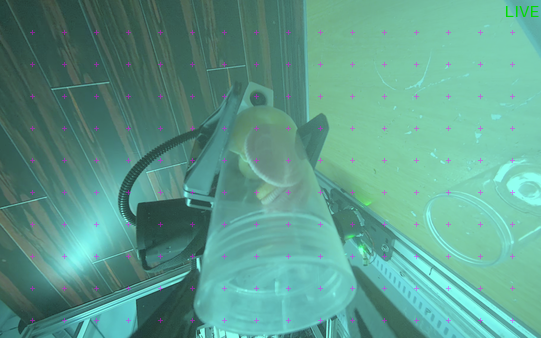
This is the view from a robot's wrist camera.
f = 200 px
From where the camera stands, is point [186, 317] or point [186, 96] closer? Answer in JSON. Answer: {"answer": "point [186, 317]"}
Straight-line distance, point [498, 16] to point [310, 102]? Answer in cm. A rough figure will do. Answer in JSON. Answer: {"answer_cm": 39}
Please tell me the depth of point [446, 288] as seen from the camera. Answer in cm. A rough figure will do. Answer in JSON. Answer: {"answer_cm": 33}
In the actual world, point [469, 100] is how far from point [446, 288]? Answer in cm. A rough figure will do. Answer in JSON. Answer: {"answer_cm": 28}
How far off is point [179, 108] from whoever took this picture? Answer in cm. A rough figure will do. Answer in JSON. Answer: {"answer_cm": 55}
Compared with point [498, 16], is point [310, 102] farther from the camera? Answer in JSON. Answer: {"answer": true}
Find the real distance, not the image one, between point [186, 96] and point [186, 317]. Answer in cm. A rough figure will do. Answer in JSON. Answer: {"answer_cm": 56}
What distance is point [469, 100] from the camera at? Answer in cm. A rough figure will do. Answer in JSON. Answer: {"answer_cm": 24}
